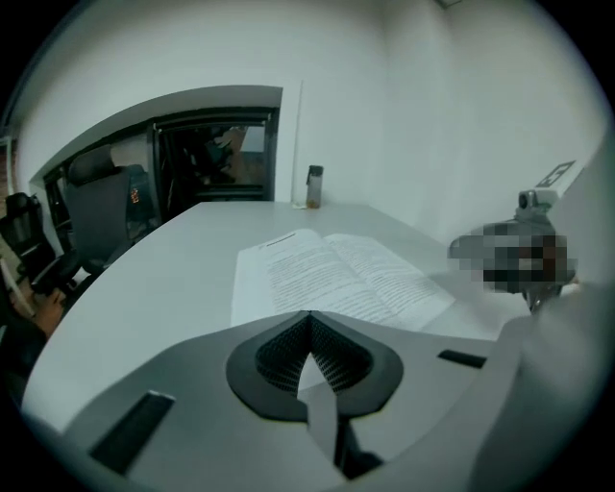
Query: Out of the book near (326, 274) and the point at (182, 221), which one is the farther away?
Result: point at (182, 221)
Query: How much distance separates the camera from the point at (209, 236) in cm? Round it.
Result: 33
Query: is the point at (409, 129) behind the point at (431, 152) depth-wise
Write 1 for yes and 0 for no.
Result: 1
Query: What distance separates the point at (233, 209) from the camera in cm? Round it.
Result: 57
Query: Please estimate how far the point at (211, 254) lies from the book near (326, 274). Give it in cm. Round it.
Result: 23
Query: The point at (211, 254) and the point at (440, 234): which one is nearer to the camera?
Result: point at (211, 254)
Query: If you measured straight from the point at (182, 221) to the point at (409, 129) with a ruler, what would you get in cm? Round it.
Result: 107
